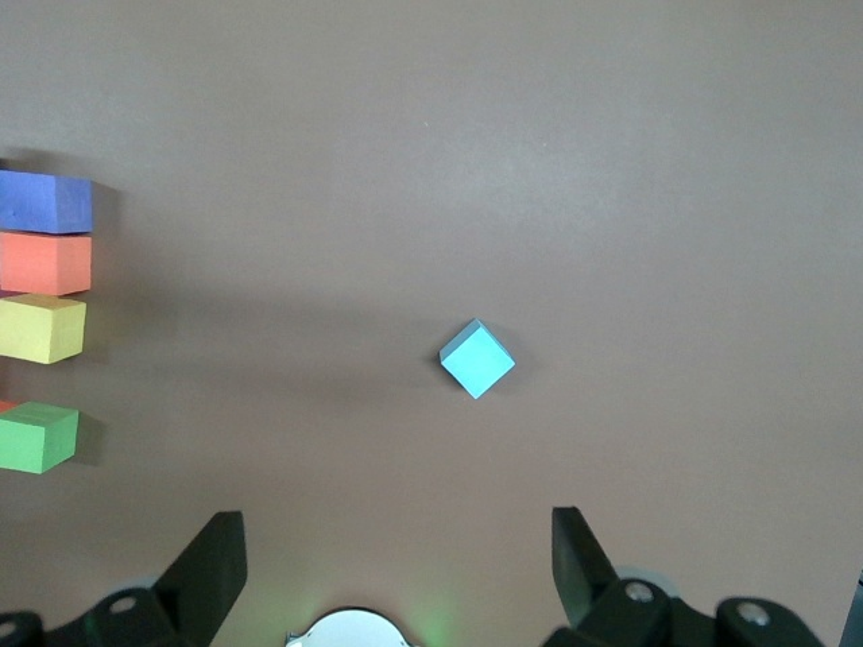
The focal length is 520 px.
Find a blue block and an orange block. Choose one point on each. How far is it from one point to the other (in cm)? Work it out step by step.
Blue block: at (475, 356), depth ≈ 57.9 cm
Orange block: at (41, 263), depth ≈ 55.2 cm
Offset in the image plane ≈ 47.6 cm
Depth offset = 57.9 − 55.2 = 2.7 cm
Straight-line distance = √(offset in the image plane² + depth offset²) = √(47.6² + 2.7²) = 47.7 cm
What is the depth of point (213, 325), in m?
0.63
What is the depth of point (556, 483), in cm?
67.2
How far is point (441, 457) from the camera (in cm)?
66.3
